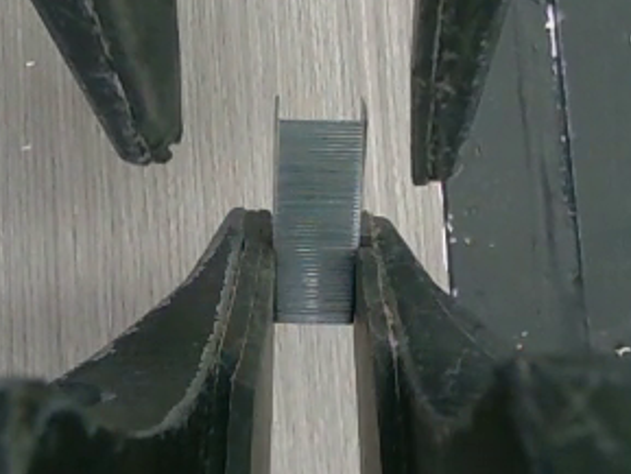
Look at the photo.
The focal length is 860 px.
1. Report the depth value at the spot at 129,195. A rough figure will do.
0.35 m
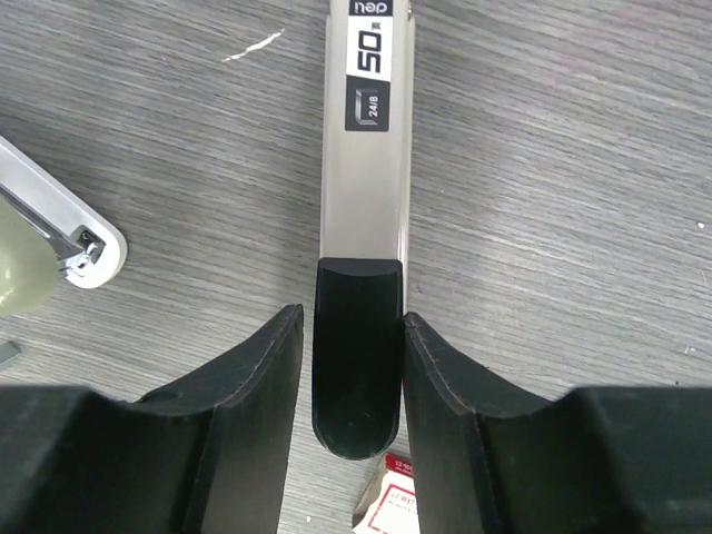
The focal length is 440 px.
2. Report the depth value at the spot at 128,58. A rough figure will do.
0.17 m
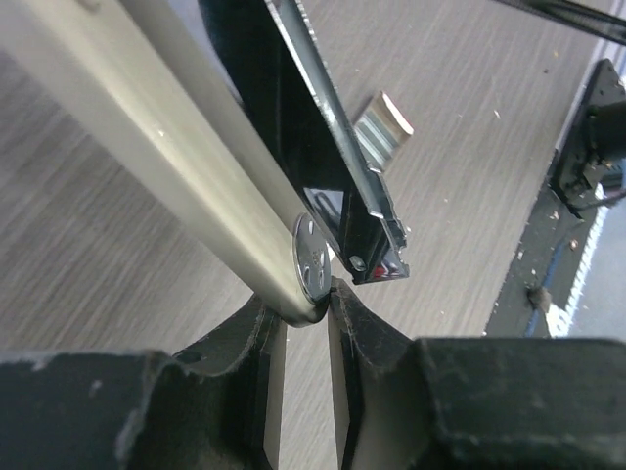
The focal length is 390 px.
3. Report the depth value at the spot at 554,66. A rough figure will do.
0.41 m
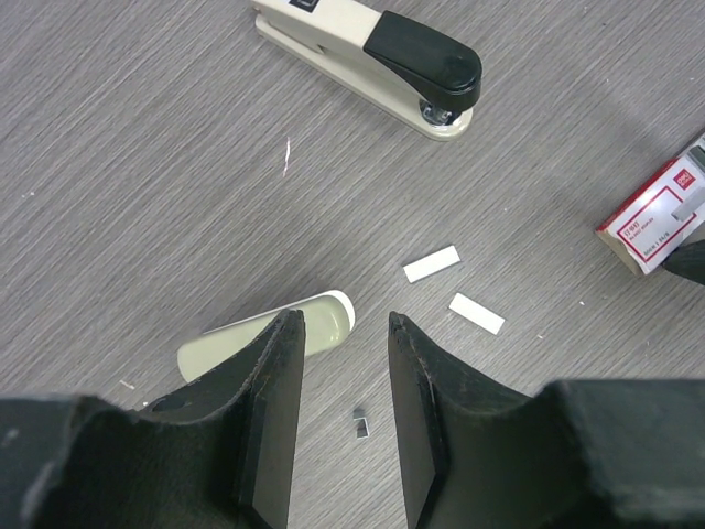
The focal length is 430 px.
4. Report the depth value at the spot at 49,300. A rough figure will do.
0.29 m
